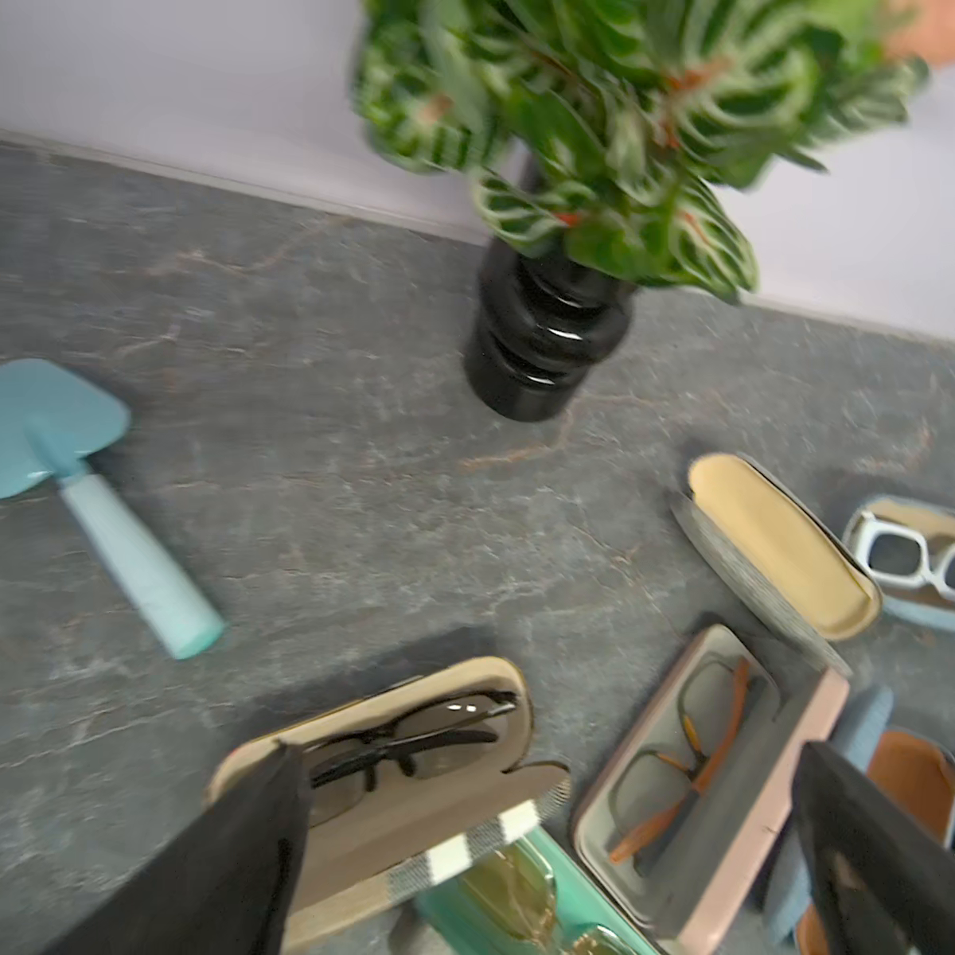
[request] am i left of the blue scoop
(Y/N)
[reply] N
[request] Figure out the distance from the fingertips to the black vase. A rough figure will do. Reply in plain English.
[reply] I'd put it at 264 mm.
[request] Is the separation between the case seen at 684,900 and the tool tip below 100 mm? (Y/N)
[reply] N
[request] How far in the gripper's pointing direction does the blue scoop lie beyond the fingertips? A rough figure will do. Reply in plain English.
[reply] Looks like 204 mm.
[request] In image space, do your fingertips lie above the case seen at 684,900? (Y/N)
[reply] Y.
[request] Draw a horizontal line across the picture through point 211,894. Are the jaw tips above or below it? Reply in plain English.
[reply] The jaw tips appear above point 211,894 in the picture.
